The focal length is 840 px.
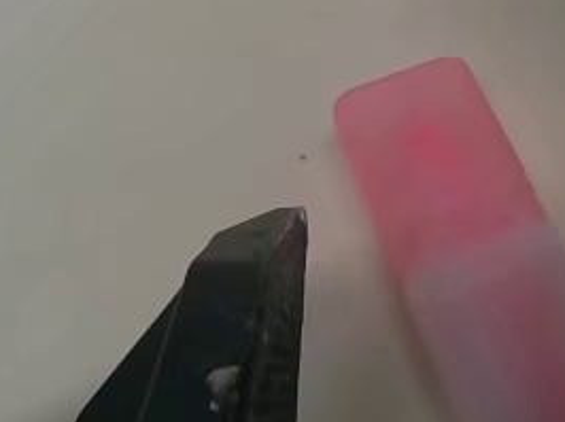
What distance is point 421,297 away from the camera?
13.5cm

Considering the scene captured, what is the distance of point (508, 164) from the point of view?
0.14 m

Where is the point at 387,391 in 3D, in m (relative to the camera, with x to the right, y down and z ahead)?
(0.016, 0.028, 0.131)

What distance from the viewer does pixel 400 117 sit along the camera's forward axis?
148mm

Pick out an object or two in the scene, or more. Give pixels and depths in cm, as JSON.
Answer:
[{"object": "pink highlighter", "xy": [506, 329], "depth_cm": 12.7}]

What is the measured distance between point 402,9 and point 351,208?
4.7 cm

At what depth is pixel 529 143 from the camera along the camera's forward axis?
5.85 inches

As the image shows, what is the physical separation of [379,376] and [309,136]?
4.7 cm

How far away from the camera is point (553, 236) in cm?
13.5

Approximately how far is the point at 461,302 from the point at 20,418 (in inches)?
2.81

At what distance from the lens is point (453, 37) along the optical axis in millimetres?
162

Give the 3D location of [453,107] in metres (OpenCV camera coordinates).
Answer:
(0.030, -0.019, 0.146)

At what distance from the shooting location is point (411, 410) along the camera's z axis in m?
0.13

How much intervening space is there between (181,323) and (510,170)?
0.266ft

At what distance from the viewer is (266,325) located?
0.08m
